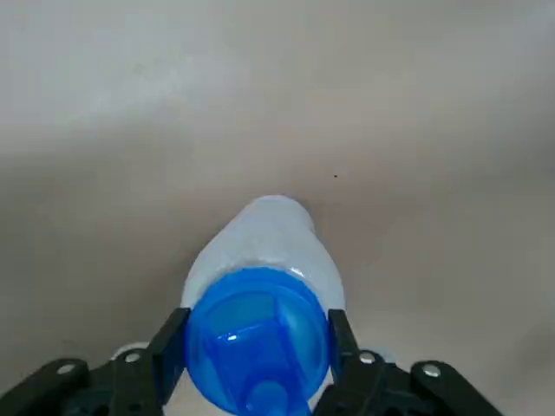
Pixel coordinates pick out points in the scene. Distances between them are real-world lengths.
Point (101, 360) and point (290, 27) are 45.8 cm apart.
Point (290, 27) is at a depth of 35.3 cm.
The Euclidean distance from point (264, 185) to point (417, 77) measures 20.2 cm.
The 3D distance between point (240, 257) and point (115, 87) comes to 30.2 cm.
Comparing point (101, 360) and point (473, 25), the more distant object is point (101, 360).
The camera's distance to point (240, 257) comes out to 16.6 cm.
